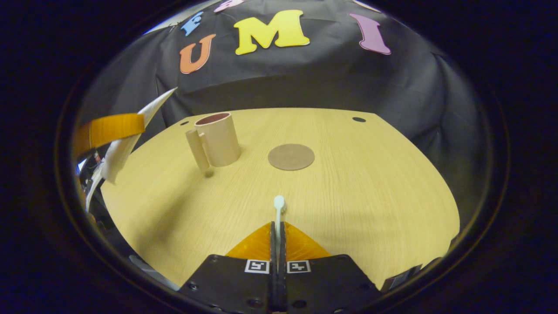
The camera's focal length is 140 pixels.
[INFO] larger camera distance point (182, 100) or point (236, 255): Point (182, 100).
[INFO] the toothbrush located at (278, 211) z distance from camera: 161 millimetres.
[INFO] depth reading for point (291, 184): 223 millimetres.
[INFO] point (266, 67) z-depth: 518 millimetres.
